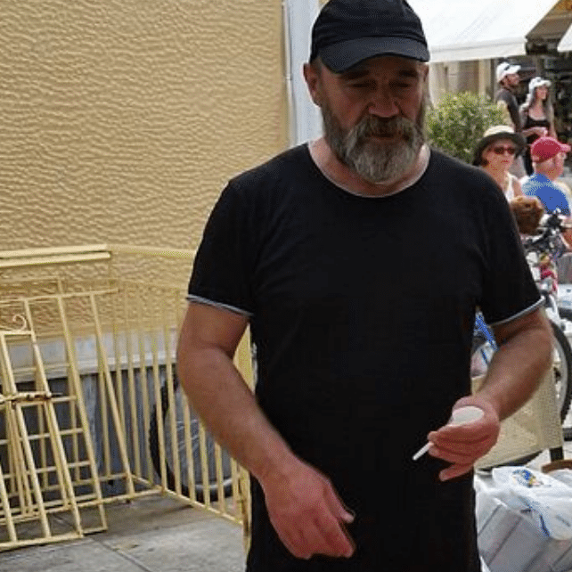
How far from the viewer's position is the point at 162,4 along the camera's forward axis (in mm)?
7017

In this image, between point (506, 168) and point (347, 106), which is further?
point (506, 168)

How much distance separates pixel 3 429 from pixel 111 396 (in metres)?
0.55

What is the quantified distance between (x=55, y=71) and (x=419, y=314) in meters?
4.46

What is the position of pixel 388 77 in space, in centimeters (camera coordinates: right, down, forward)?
(20, -41, 270)

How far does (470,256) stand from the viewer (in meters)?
2.79

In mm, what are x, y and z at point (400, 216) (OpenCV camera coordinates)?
(231, -141, 2741)

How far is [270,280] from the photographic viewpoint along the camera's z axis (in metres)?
2.72

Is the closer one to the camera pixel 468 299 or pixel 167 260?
pixel 468 299

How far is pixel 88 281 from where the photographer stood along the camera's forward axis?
272 inches

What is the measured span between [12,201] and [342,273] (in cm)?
433

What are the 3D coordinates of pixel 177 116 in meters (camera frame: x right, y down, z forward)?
(-0.56, -0.88, 7.10)

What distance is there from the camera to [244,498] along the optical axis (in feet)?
19.5

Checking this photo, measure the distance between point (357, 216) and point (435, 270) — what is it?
0.62 ft

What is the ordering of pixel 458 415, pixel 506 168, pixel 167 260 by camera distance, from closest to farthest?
1. pixel 458 415
2. pixel 167 260
3. pixel 506 168

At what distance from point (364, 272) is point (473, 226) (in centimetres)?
28

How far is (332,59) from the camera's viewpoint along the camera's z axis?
8.81 feet

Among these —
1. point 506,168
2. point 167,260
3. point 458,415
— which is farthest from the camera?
point 506,168

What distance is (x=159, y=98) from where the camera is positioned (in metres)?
7.05

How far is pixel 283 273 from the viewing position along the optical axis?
8.87ft

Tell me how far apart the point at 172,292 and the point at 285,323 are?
13.4ft

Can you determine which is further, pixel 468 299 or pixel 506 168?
pixel 506 168

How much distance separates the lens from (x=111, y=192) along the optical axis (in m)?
6.98
